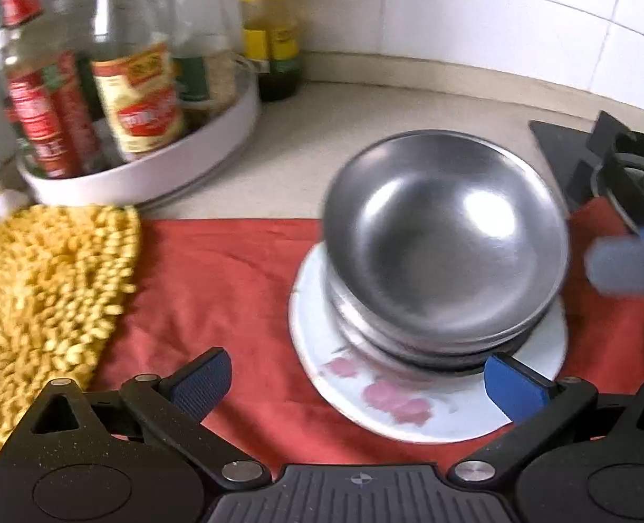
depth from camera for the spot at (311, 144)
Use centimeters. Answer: Somewhere near 39.2 cm.
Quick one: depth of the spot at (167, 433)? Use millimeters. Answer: Close to 72 mm.
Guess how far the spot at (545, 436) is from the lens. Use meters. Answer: Maybe 0.062 m.
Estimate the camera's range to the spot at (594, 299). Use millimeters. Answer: Roughly 232 mm from the viewpoint.
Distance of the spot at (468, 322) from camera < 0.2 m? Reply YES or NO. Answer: YES
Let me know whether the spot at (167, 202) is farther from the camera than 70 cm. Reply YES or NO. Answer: NO
